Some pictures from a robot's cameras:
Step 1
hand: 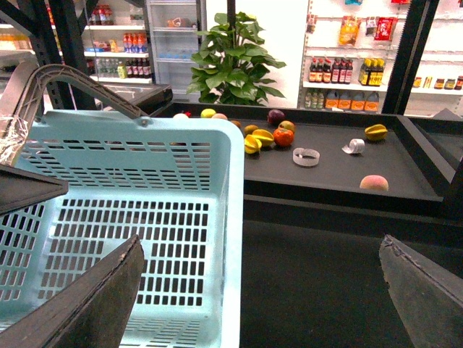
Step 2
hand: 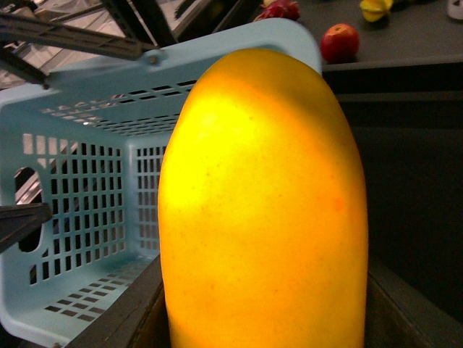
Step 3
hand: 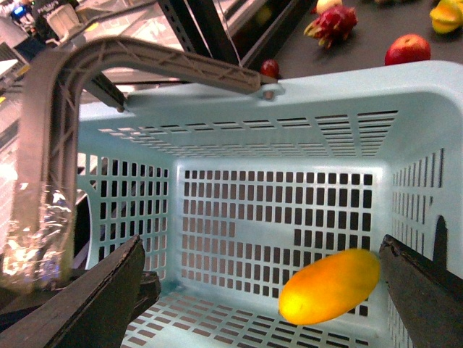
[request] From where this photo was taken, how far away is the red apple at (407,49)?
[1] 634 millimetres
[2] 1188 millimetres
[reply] [1] 634 millimetres
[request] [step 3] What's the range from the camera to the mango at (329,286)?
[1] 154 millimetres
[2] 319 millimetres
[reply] [2] 319 millimetres
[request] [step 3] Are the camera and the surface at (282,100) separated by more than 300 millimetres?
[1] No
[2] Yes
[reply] [1] No
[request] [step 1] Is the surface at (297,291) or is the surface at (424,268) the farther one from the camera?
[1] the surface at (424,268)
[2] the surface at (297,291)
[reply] [2] the surface at (297,291)
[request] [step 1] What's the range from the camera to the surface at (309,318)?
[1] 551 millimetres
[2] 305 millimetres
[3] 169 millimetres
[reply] [1] 551 millimetres
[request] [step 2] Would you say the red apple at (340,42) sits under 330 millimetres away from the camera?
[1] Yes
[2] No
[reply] [2] No
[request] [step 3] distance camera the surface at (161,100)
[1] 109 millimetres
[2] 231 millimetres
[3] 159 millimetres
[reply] [2] 231 millimetres
